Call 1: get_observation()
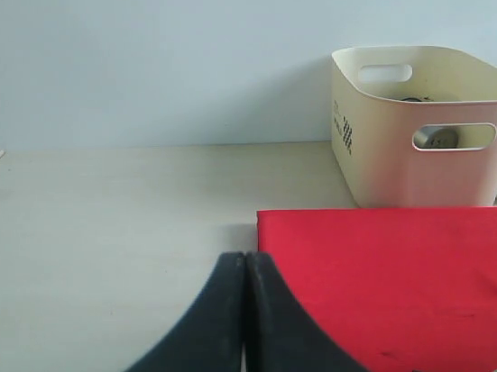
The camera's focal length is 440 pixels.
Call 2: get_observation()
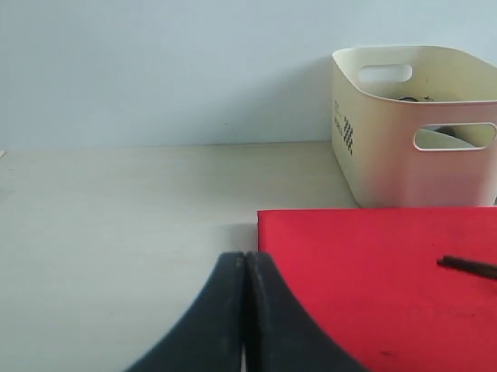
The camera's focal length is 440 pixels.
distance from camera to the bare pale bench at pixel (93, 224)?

51.2 cm

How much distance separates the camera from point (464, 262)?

41.9 cm

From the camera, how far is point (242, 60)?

62.7 cm

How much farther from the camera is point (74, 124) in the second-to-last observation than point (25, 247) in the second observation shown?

15.0 cm

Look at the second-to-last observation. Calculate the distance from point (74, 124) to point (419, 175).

46.4 cm

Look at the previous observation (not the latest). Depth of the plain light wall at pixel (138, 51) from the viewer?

57.4 cm

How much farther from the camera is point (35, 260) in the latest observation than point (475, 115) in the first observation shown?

7.9 cm

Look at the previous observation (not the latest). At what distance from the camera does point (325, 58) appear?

58.3 cm

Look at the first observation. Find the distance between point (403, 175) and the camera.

41.6 cm

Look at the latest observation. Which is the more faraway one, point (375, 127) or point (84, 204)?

point (84, 204)

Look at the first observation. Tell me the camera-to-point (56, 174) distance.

58.2 cm

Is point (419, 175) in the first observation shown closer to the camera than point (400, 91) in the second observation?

yes

